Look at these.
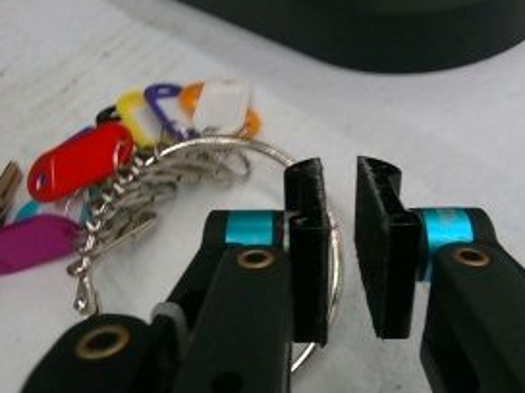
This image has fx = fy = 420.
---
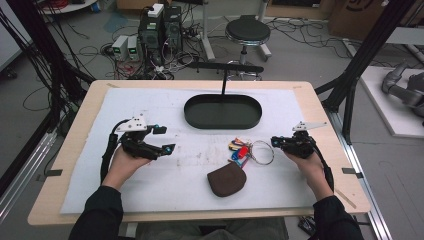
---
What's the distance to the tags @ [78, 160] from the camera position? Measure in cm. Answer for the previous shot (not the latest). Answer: 15.2 cm
